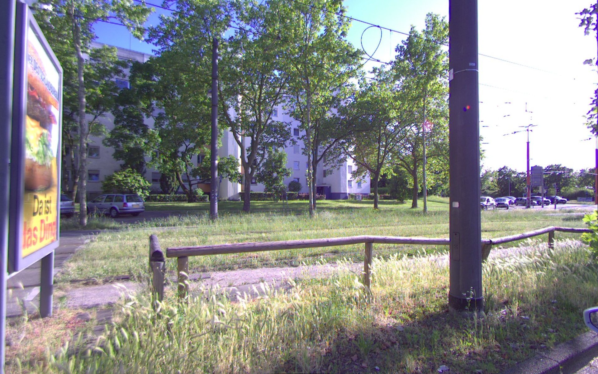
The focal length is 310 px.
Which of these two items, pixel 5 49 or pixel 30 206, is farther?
pixel 30 206

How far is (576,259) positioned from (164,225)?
35.6 ft

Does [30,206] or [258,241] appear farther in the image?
[258,241]

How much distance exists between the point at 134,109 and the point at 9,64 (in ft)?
97.5

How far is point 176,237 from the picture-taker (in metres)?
9.25

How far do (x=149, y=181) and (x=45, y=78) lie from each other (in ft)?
120

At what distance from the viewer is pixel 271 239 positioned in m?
8.97

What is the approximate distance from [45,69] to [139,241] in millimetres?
6341

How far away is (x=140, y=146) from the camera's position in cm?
3428

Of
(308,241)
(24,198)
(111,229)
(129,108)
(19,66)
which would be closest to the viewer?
(19,66)

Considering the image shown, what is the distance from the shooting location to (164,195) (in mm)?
36259

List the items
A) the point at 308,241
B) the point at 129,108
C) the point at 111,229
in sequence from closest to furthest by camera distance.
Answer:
the point at 308,241, the point at 111,229, the point at 129,108

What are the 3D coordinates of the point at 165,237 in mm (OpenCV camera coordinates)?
(-4048, 1384, 9125)

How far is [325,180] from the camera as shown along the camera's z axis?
55.2m

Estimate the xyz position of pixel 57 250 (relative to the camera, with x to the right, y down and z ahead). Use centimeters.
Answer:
(-580, 139, 730)

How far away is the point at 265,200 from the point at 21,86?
33713 mm

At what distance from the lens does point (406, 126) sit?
37.9 m

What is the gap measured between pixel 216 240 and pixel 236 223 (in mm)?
3558

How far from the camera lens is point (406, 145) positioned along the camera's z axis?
34458mm

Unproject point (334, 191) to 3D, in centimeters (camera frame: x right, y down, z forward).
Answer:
(583, 33, 5327)

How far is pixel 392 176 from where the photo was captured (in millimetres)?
50620

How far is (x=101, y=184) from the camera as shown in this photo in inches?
1452

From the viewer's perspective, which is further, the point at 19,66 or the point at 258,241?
the point at 258,241
